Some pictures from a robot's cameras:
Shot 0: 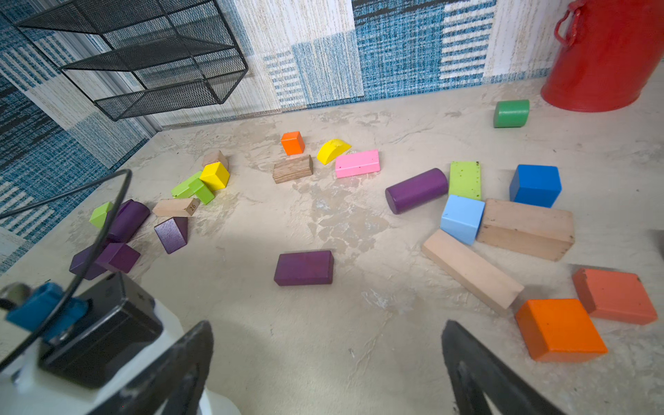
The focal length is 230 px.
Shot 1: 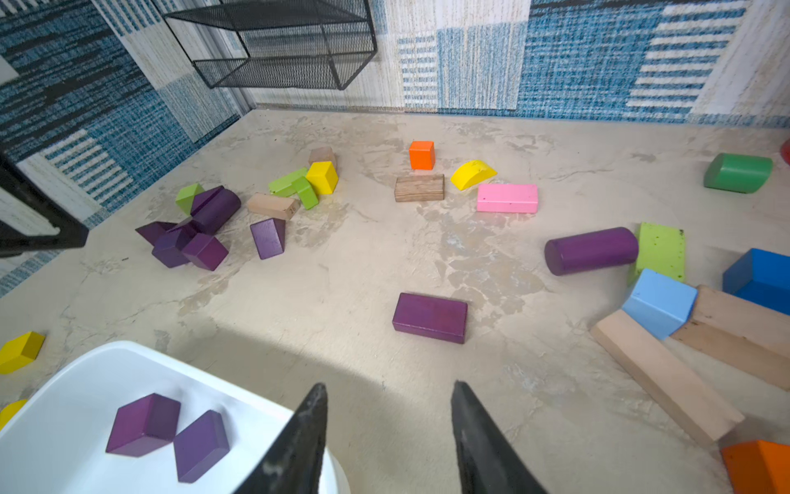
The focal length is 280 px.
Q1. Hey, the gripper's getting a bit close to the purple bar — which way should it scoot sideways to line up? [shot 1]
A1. Left

